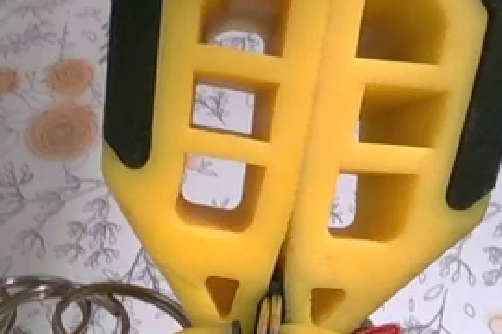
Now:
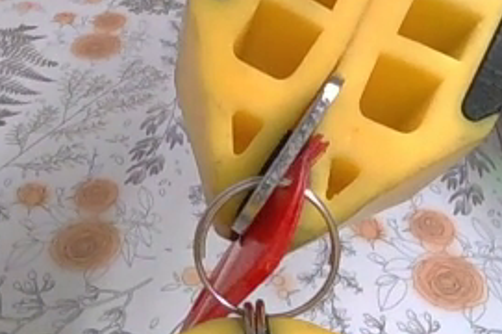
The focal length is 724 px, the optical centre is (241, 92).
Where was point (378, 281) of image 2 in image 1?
hidden
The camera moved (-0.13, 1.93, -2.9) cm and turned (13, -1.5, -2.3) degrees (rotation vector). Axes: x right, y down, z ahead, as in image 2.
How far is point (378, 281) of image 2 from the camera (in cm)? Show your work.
Match in image 1: hidden, so can't triangulate
Depth by eye ~ 39.2 cm
